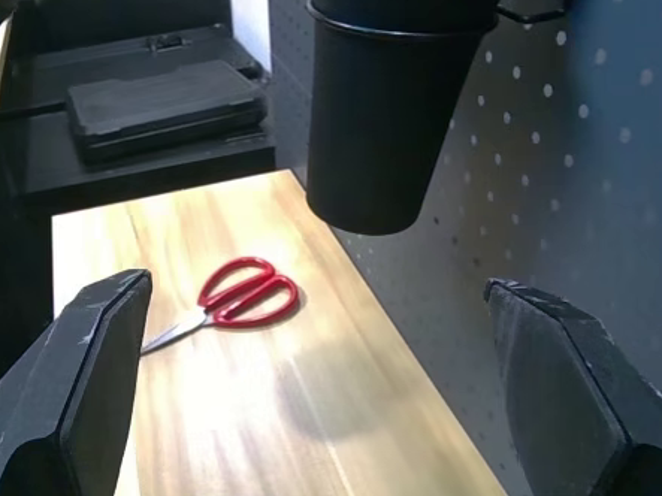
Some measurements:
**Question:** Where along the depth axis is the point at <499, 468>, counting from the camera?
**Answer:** 40.1 cm

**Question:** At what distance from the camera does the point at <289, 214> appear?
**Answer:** 66.2 cm

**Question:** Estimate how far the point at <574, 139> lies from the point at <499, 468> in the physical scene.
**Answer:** 23.2 cm

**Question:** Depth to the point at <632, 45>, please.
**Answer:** 24.0 cm

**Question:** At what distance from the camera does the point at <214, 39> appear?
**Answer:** 147.5 cm

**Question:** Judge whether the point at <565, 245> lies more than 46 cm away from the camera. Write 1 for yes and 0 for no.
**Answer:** 0

